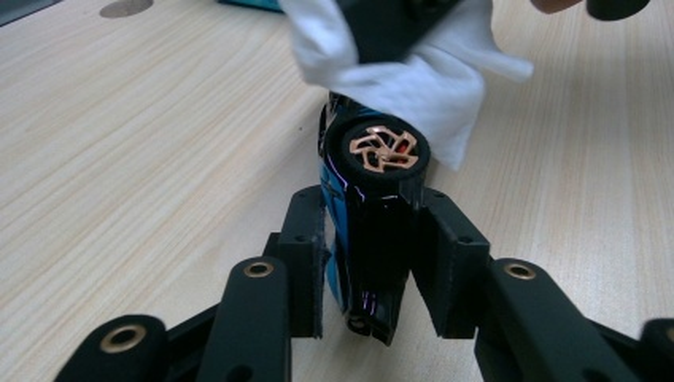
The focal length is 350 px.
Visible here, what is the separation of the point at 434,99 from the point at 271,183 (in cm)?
9.0

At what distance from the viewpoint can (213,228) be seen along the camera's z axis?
15.4cm

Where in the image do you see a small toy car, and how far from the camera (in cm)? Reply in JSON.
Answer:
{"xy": [367, 239], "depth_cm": 8.1}

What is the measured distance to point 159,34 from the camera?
0.285m

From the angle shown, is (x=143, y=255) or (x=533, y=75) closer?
(x=143, y=255)

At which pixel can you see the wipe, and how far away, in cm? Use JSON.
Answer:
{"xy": [412, 70], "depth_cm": 11.0}

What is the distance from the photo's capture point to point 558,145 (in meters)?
0.173

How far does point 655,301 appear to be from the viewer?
121 millimetres

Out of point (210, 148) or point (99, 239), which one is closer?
point (99, 239)

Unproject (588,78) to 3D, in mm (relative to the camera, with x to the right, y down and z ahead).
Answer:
(152, -68, 207)

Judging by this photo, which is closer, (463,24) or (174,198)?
(463,24)

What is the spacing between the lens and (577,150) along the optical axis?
170mm

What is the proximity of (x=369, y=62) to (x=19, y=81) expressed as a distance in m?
0.282

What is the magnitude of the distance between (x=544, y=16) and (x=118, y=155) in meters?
0.310

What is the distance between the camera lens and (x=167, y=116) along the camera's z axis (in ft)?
0.688

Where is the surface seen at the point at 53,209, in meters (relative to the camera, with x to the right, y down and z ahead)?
(-0.139, 0.009, 0.167)

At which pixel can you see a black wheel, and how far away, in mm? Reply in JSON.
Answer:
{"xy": [383, 150], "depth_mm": 80}

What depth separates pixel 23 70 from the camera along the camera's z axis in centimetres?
26.1

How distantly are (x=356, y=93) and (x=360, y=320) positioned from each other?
0.196 ft

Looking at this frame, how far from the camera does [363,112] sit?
90 mm
